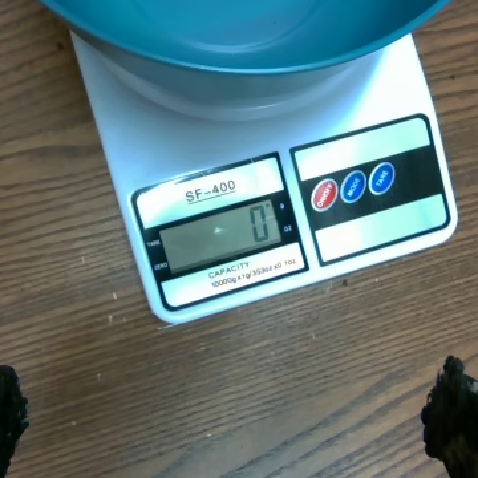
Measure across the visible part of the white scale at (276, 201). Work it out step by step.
True size ≈ 15.2 cm
Edges: (114, 183), (430, 94)
Apparent size = sqrt((430 - 114)^2 + (183 - 94)^2) = 328 px
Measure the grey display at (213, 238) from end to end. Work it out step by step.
True size ≈ 5.1 cm
Edges: (166, 252), (275, 220)
Apparent size = sqrt((275 - 166)^2 + (252 - 220)^2) = 114 px
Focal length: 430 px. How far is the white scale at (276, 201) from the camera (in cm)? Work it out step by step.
Distance = focal length * true size / apparent size = 430 * 15.2 / 328 = 19.9 cm
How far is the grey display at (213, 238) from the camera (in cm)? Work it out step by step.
Distance = focal length * true size / apparent size = 430 * 5.1 / 114 = 19.2 cm
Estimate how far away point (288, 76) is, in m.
0.115
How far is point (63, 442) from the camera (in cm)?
19.9
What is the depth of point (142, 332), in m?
0.205
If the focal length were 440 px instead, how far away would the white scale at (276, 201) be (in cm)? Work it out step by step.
Distance = focal length * true size / apparent size = 440 * 15.2 / 328 = 20.4 cm
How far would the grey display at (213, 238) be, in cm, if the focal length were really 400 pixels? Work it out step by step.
Distance = focal length * true size / apparent size = 400 * 5.1 / 114 = 17.9 cm
